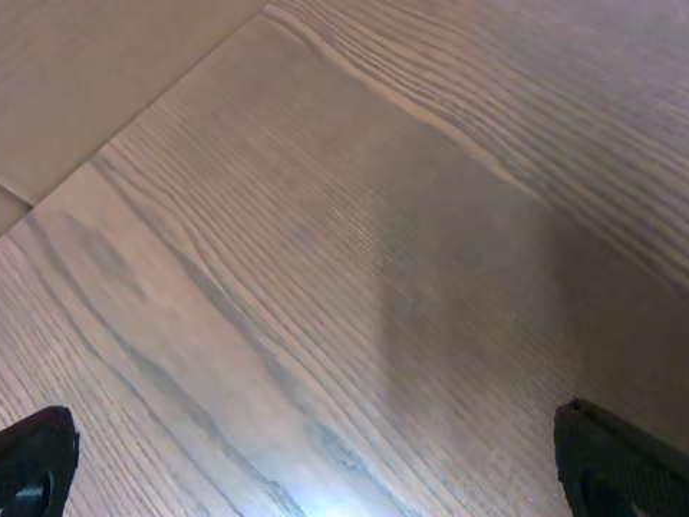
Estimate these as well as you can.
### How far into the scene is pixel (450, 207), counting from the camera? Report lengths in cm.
31.3

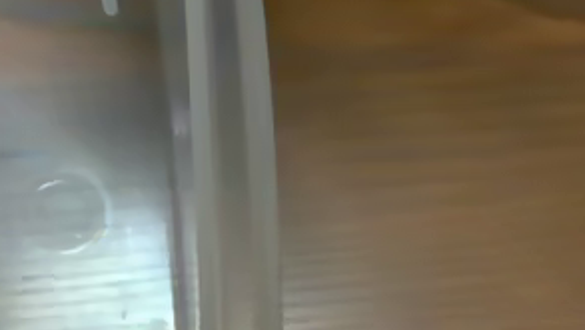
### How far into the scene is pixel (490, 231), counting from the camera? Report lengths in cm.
17.4

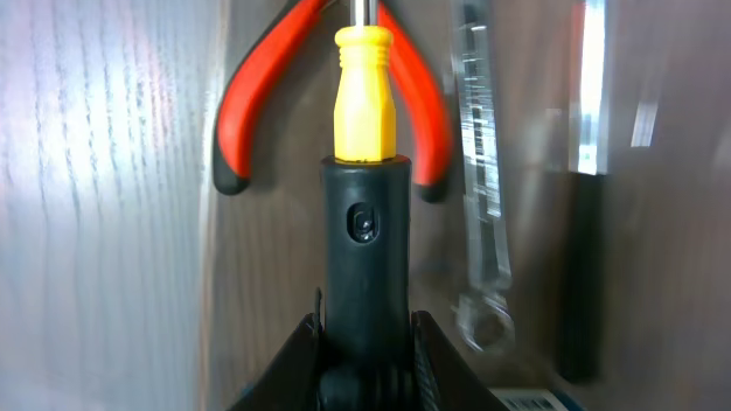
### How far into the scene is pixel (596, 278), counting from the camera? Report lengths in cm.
15.5

